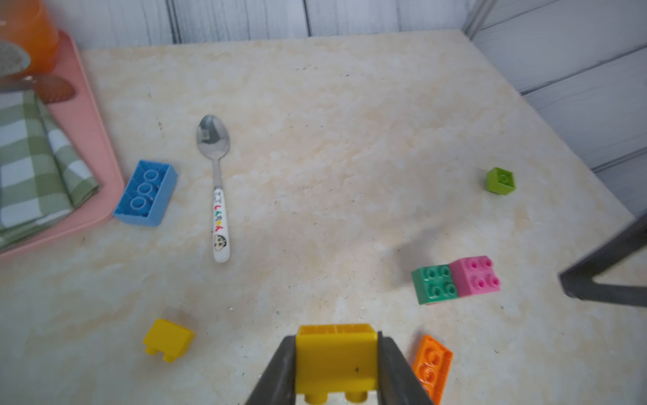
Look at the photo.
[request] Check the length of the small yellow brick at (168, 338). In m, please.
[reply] 0.039
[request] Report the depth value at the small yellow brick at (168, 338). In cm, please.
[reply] 20.9
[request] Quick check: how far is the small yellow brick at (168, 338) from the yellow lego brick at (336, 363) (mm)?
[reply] 204
